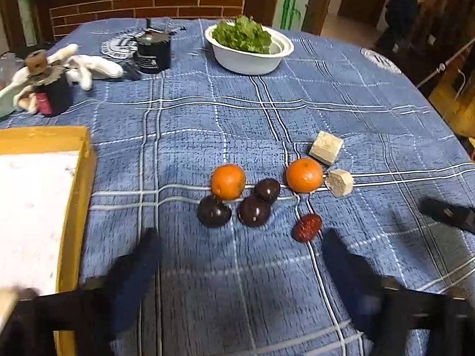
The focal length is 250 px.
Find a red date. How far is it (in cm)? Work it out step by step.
Location: (307, 227)
Opposite edges: (298, 241), (315, 214)
Size in the image = √((315 − 298)² + (241 − 214)²) = 32 px
True size ≈ 2.8 cm
Distance from the camera = focal length × true size / size in the image = 250 × 2.8 / 32 = 21.9 cm
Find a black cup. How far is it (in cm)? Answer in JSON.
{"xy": [154, 53], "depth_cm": 34.8}
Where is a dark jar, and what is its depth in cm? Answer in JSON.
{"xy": [51, 88], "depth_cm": 25.1}
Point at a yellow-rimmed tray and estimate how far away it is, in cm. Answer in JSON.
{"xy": [78, 174], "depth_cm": 18.6}
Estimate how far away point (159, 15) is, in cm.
93.5
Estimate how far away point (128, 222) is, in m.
0.204
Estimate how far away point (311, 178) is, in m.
0.235
